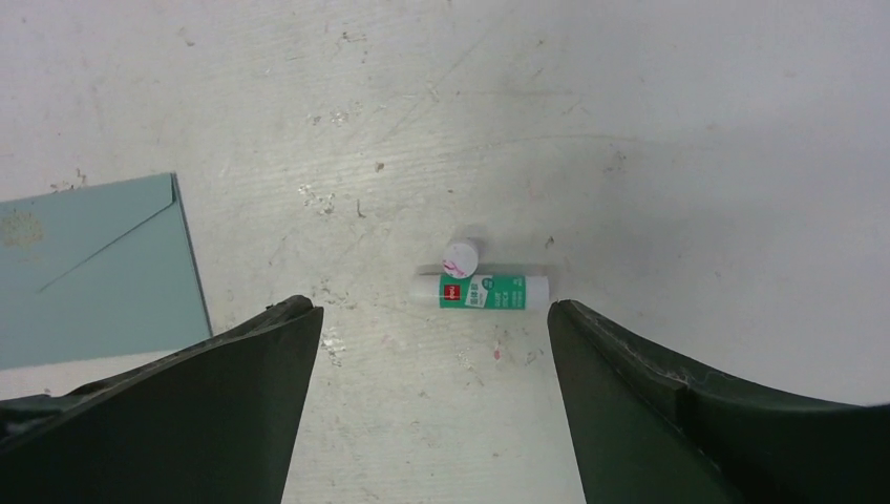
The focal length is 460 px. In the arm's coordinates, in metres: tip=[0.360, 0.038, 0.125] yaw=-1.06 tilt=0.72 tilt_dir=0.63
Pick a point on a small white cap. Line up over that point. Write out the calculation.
Small white cap: at (462, 251)
Where the gripper would land: (454, 255)
Error right in the image ≈ 0.004 m
Error up in the image ≈ 0.003 m
Image right, in the arm's axes = (cos(yaw), sin(yaw)) = (cos(-1.06), sin(-1.06)) = (0.489, -0.872)
Image up, in the arm's axes = (-sin(yaw), cos(yaw)) = (0.872, 0.489)
Move = error right × image right + error up × image up = 0.004 × (0.489, -0.872) + 0.003 × (0.872, 0.489) = (0.005, -0.002) m
Goal = tip + move = (0.360, 0.038) + (0.005, -0.002) = (0.365, 0.036) m
Length of the move = √(0.005² + (-0.002)²) = 0.005 m
Lined up before moving (within 0.02 m)? 0.005 < 0.02, so yes
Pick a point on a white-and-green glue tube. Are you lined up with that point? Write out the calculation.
White-and-green glue tube: at (483, 291)
Where the gripper would land: (454, 255)
Error right in the image ≈ 0.015 m
Error up in the image ≈ -0.020 m
Image right, in the arm's axes = (cos(yaw), sin(yaw)) = (cos(-1.06), sin(-1.06)) = (0.489, -0.872)
Image up, in the arm's axes = (-sin(yaw), cos(yaw)) = (0.872, 0.489)
Move = error right × image right + error up × image up = 0.015 × (0.489, -0.872) + (-0.020) × (0.872, 0.489) = (-0.010, -0.023) m
Goal = tip + move = (0.360, 0.038) + (-0.010, -0.023) = (0.350, 0.015) m
Length of the move = √((-0.010)² + (-0.023)²) = 0.025 m
Lined up (within 0.02 m)? 0.025 ≥ 0.02, so no
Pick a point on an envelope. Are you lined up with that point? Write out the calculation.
Envelope: at (100, 286)
Where the gripper would land: (454, 255)
Error right in the image ≈ -0.233 m
Error up in the image ≈ -0.027 m
Image right, in the arm's axes = (cos(yaw), sin(yaw)) = (cos(-1.06), sin(-1.06)) = (0.489, -0.872)
Image up, in the arm's axes = (-sin(yaw), cos(yaw)) = (0.872, 0.489)
Move = error right × image right + error up × image up = -0.233 × (0.489, -0.872) + (-0.027) × (0.872, 0.489) = (-0.137, 0.190) m
Goal = tip + move = (0.360, 0.038) + (-0.137, 0.190) = (0.223, 0.228) m
Length of the move = √((-0.137)² + 0.190²) = 0.234 m
Lined up (within 0.02 m)? 0.234 ≥ 0.02, so no
